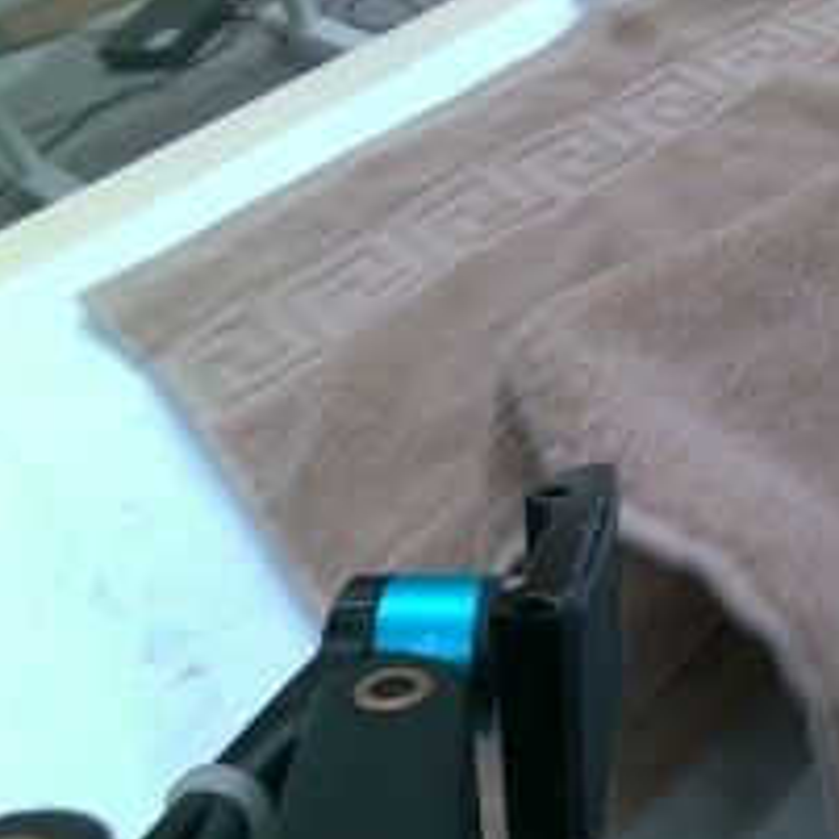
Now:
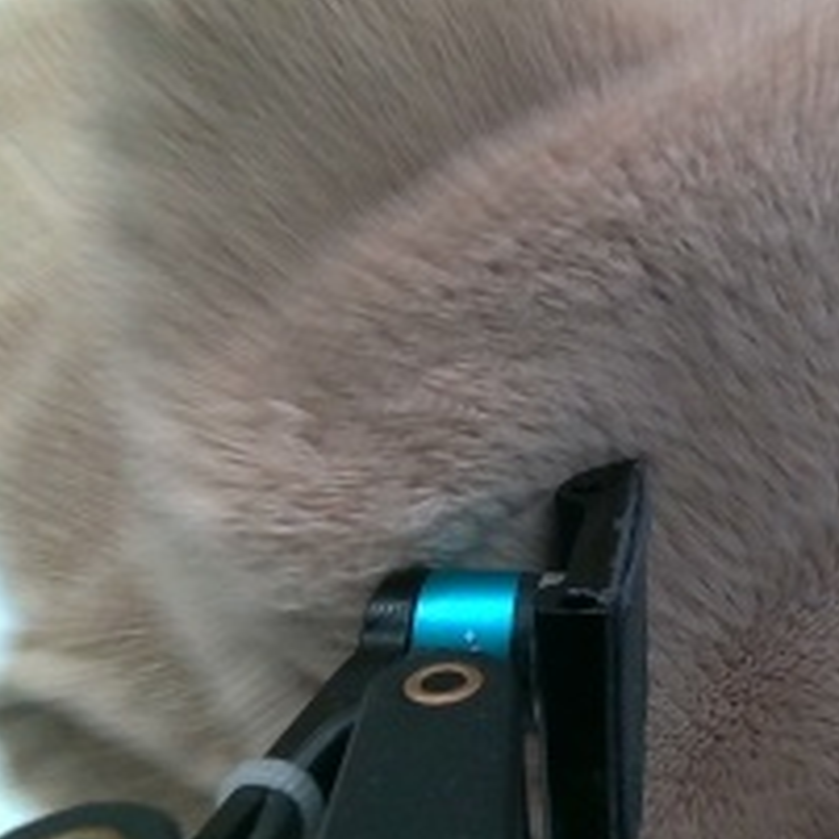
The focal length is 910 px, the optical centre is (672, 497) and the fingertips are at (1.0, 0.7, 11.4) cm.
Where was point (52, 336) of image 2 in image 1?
[311, 420]
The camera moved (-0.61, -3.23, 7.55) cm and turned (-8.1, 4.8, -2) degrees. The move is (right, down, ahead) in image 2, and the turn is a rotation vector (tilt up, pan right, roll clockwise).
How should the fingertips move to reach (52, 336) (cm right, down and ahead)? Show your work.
Same point in image 1: (311, 420)
Lens distortion: small
With the camera's turn undone = (311, 420) rotated by (8.1, -4.8, 2) degrees = (215, 267)
Parallax in x = 215 - 52 = 163 px
Pixels from centre = 215 - 672 = -457 px
Depth = (focal length × move right - pixels from centre × move ahead) / parallax = (910 × (-0.61) - (-457) × 7.55) / 163 = (-555.1 - (-3450.35)) / 163 = 2895.25 / 163 = 17.8 cm
Right of the camera ≈ -12.3 cm
Down from the camera ≈ -3.2 cm
From the fingertips = (right, down, depth) - fingertips = (-12.3, -3.2, 17.8) - (1.0, 0.7, 11.4) = (-13.3, -3.9, 6.4) cm
Would the fingertips close on that exact spot? no
